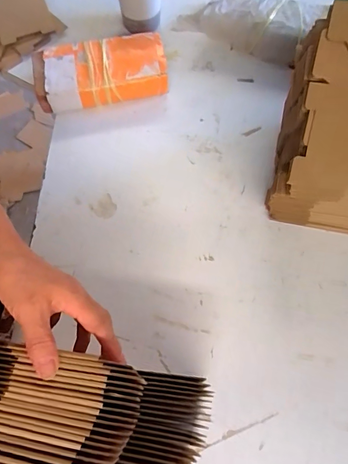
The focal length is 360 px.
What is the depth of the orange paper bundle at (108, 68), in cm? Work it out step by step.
Edges: (34, 83), (167, 63)
Physical size ≈ 24.5 cm
Apparent size = √((167 - 34)² + (83 - 63)²) = 134 px
Depth = focal length × physical size / apparent size = 360 × 24.5 / 134 = 65.8 cm
